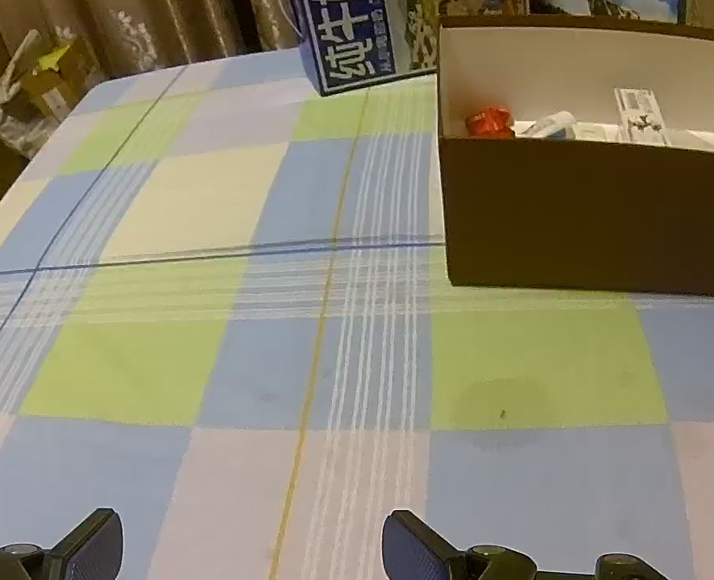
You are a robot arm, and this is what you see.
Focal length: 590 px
Taking depth into account, point x=294, y=285 and point x=697, y=341 are 300 mm apart.
Point x=115, y=68 sits 1820 mm from the camera.
As the crow flies, point x=385, y=234 to point x=115, y=68 is 1709 mm.
Point x=547, y=567 has a depth from the camera of 273 mm.
